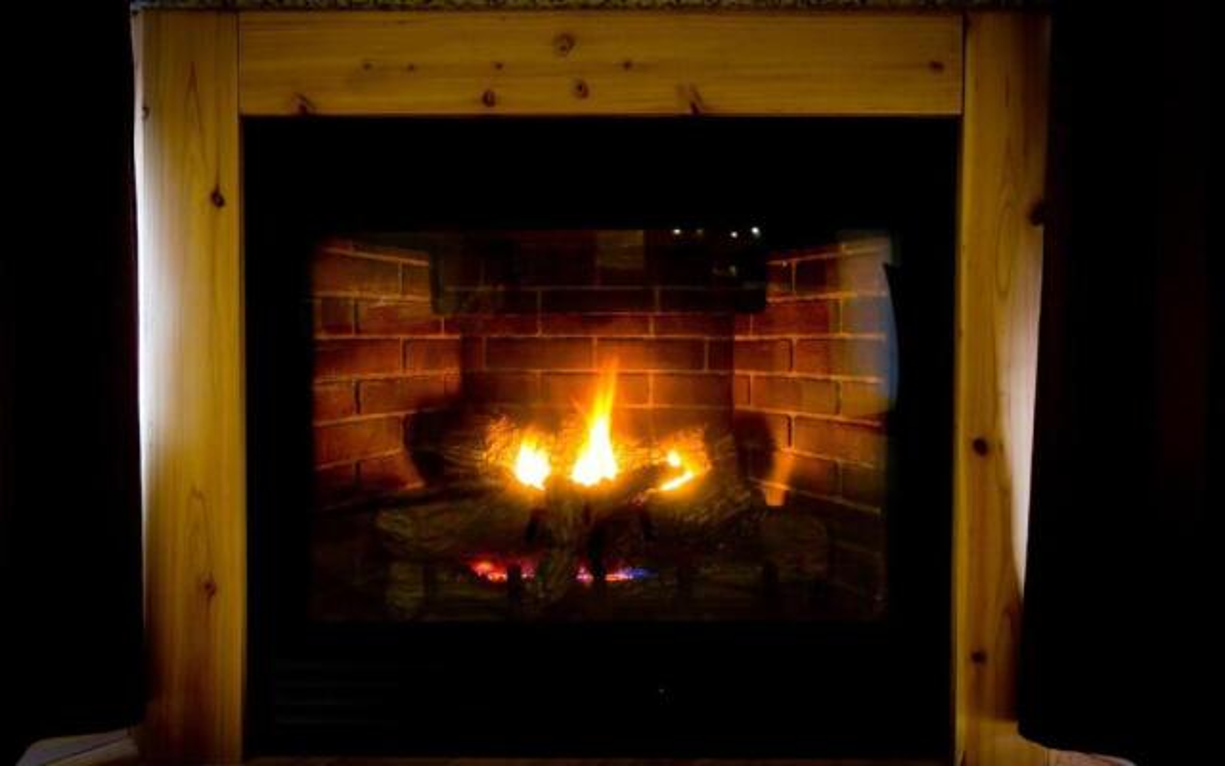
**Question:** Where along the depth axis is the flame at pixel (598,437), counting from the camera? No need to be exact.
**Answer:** Depth: 1.5 m.

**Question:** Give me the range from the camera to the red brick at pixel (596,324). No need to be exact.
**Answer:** Looks like 1.5 m.

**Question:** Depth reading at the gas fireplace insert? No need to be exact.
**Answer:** It's 1.5 m away.

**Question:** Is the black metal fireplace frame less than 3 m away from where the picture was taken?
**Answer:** yes

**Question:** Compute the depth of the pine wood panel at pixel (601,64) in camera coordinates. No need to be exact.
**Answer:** About 1.3 m.

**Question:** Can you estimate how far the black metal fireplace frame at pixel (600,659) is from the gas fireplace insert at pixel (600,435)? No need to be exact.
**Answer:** Roughly 0.3 m in a straight line.

